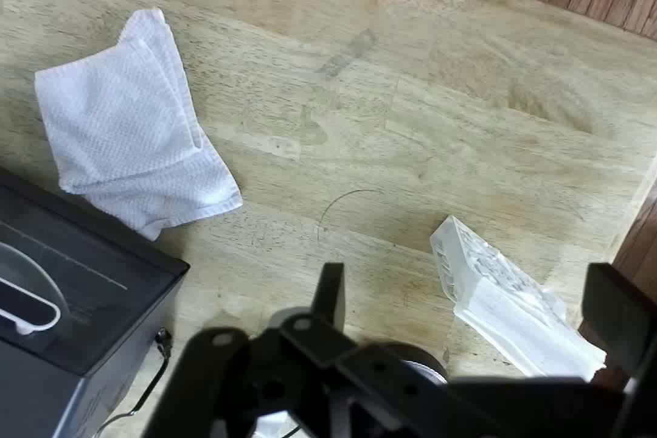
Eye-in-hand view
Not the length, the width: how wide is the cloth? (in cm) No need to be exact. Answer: 17 cm
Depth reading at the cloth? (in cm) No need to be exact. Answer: 49 cm
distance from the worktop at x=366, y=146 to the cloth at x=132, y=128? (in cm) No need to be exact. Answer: 26 cm
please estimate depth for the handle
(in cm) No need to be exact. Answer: 35 cm
